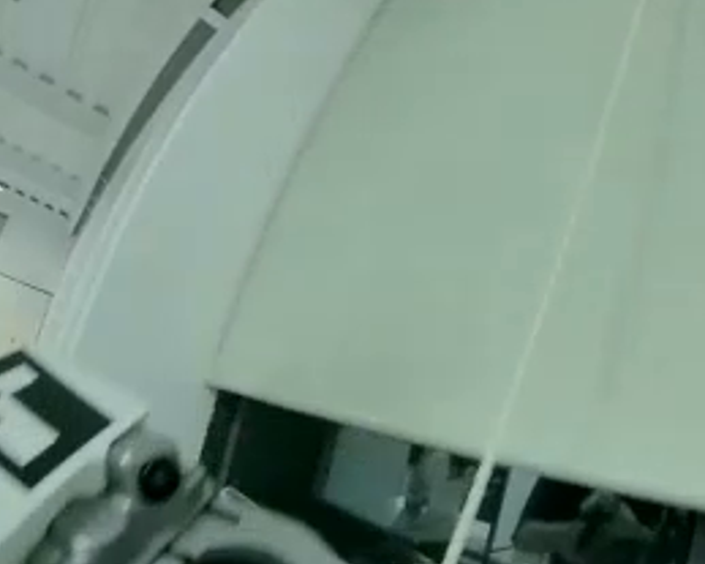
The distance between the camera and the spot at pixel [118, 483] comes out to thirteen centimetres.
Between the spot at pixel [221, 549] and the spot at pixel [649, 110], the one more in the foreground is the spot at pixel [221, 549].
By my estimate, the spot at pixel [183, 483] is fifteen centimetres from the camera.
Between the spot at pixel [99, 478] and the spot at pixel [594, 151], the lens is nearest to the spot at pixel [99, 478].
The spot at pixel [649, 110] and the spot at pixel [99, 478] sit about forty-six centimetres from each other.
